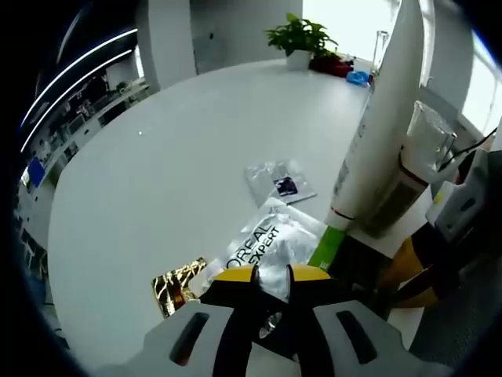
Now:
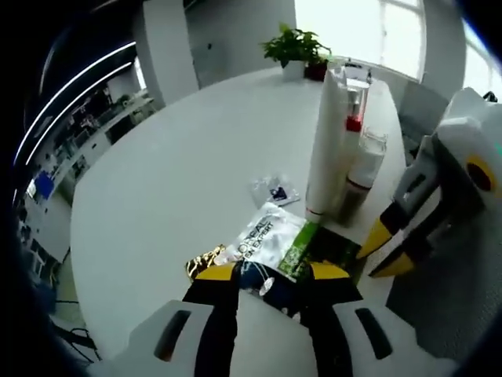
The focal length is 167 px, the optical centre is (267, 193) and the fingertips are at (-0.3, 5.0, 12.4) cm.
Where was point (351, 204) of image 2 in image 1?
[397, 206]
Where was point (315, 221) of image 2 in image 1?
[341, 227]
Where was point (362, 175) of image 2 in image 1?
[423, 164]
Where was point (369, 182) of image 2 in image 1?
[430, 175]
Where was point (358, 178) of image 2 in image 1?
[417, 167]
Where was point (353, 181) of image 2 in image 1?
[409, 170]
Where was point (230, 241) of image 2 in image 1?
[216, 253]
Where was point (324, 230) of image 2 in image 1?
[351, 240]
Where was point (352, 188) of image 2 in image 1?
[406, 180]
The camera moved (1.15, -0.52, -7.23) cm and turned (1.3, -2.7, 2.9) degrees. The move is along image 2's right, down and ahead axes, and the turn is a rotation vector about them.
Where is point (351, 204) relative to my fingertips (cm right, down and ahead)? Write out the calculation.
Match in image 1: (397, 206)
Lens distortion: too large to triangulate
Depth ≈ 16.5 cm
Right of the camera ≈ 9.2 cm
Down from the camera ≈ 1.2 cm
From the fingertips = (right, down, depth) - fingertips = (9.2, 1.2, 16.5) - (-0.3, 5.0, 12.4) = (9.5, -3.8, 4.1) cm
Would closing now pinch that exact spot? no
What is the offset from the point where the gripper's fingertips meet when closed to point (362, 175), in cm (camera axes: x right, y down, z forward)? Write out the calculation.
Match in image 1: (423, 164)
Lens distortion: too large to triangulate
Depth ≈ 13.6 cm
Right of the camera ≈ 8.9 cm
Down from the camera ≈ -1.7 cm
From the fingertips = (right, down, depth) - fingertips = (8.9, -1.7, 13.6) - (-0.3, 5.0, 12.4) = (9.2, -6.7, 1.2) cm
Would closing now pinch that exact spot? no
